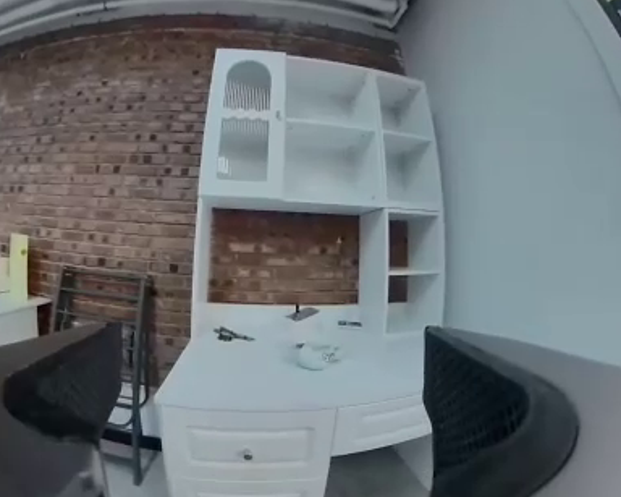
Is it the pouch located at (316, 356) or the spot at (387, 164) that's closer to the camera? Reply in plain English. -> The pouch located at (316, 356).
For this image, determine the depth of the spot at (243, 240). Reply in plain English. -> 110.9 cm.
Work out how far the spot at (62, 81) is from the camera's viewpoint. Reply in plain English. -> Around 77.9 cm.
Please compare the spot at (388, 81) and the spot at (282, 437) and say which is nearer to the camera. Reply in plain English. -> The spot at (282, 437) is closest.
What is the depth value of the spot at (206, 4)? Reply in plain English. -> About 96.4 cm from the camera.
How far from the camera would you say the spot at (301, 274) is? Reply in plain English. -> Depth: 118.3 cm.
